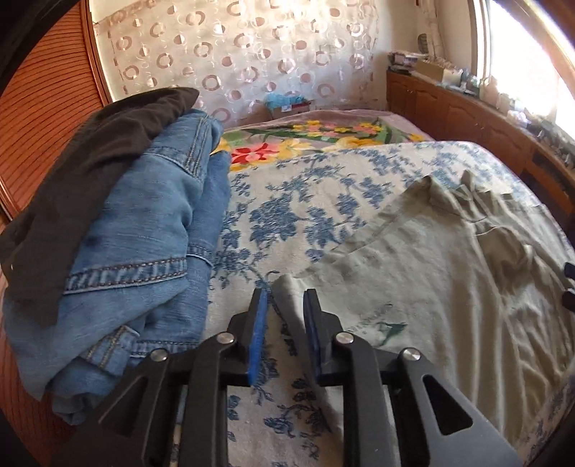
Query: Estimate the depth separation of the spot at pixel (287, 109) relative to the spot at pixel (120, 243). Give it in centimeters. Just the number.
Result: 144.3
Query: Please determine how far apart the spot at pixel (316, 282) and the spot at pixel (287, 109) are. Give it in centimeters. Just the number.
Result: 171.9
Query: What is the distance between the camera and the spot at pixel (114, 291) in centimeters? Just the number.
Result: 7.6
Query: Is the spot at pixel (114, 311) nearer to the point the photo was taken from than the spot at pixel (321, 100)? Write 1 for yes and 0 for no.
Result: 1
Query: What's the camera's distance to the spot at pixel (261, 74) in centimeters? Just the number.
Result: 143.7
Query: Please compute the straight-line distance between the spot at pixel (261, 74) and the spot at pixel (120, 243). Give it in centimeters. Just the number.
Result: 190.9
